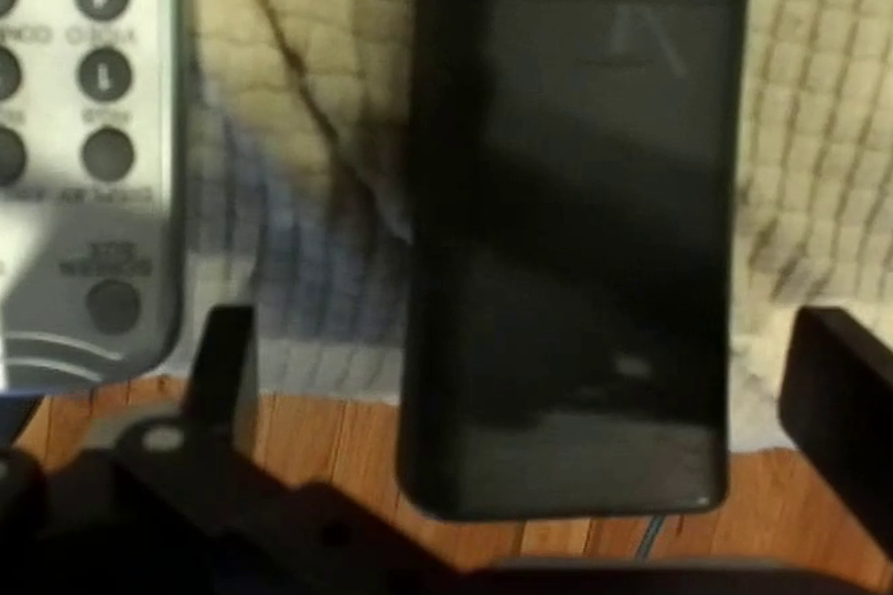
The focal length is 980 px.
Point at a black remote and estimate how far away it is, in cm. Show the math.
Position in the image: (578, 156)
Edges: (408, 128), (736, 143)
Size in the image = sqrt((736 - 408)^2 + (143 - 128)^2) = 328 px
Real size ≈ 5.0 cm
Distance = focal length * real size / size in the image = 980 * 5.0 / 328 = 14.9 cm
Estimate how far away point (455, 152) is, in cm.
14.7
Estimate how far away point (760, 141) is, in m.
0.172
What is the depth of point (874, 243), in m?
0.183
